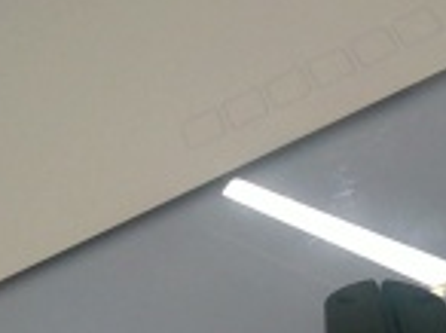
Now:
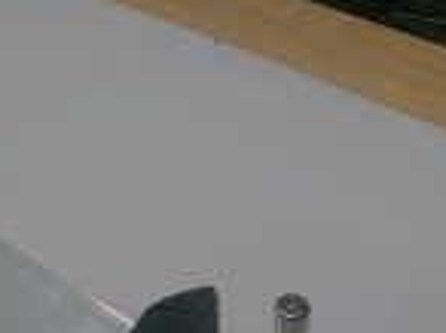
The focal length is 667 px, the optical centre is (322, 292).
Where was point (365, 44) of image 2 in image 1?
out of view
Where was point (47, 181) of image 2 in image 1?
out of view
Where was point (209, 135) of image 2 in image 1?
out of view
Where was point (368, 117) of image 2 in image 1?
out of view
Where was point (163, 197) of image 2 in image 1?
out of view
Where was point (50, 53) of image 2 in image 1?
out of view
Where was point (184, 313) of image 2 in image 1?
on the gripper
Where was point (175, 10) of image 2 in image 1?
out of view
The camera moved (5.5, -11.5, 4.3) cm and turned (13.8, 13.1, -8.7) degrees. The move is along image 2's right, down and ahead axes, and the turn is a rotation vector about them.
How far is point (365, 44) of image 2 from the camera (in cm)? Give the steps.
In image 1: out of view, so can't triangulate
Estimated depth ≈ 35.9 cm
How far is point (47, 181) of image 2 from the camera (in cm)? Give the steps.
In image 1: out of view, so can't triangulate
Estimated depth ≈ 24.1 cm
